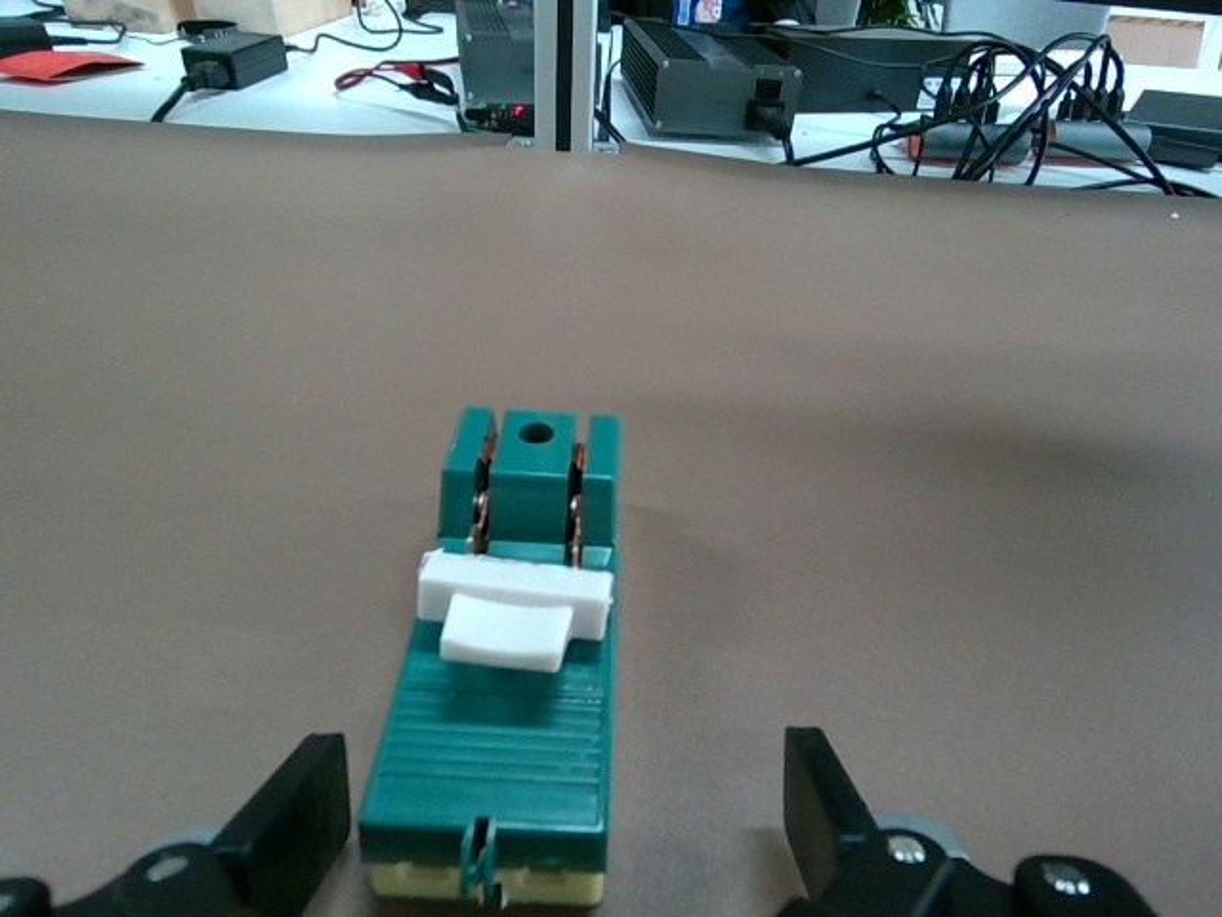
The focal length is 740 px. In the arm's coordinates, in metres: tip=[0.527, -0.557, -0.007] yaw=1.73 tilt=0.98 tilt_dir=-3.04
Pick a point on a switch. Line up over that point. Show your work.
Switch: pixel (505, 669)
Where the gripper would land: (570, 746)
Gap right in the image ≈ -0.012 m
Gap up in the image ≈ -0.002 m
Image right, in the arm's axes = (cos(yaw), sin(yaw)) = (cos(1.73), sin(1.73)) = (-0.159, 0.987)
Image up, in the arm's axes = (-sin(yaw), cos(yaw)) = (-0.987, -0.159)
Move = gap right × image right + gap up × image up = -0.012 × (-0.159, 0.987) + (-0.002) × (-0.987, -0.159) = (0.004, -0.012) m
Target = tip + move = (0.527, -0.557) + (0.004, -0.012) = (0.531, -0.569) m
Length of the move = √(0.004² + (-0.012)²) = 0.013 m
Lined up already (within 0.02 m)? 0.013 < 0.02, so yes
